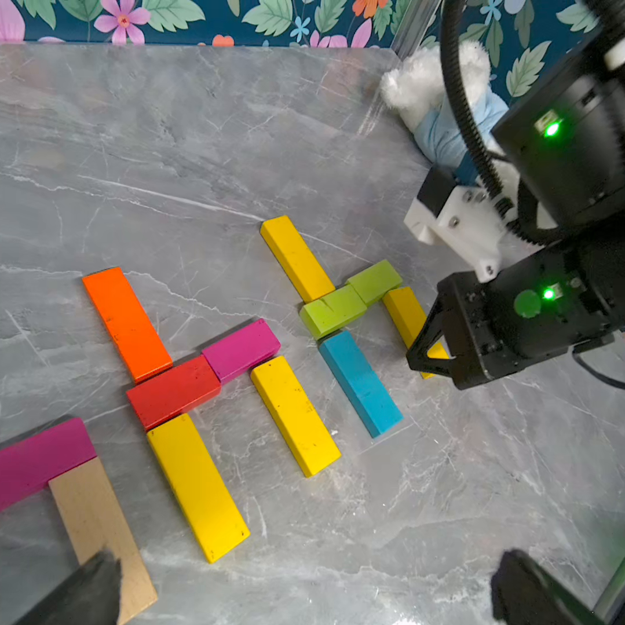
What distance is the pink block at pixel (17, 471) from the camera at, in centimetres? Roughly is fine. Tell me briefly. It's about 23 cm away.
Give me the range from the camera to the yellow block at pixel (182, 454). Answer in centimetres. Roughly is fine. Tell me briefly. Approximately 26 cm.
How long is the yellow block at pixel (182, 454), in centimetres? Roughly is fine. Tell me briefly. Around 9 cm, longest side.
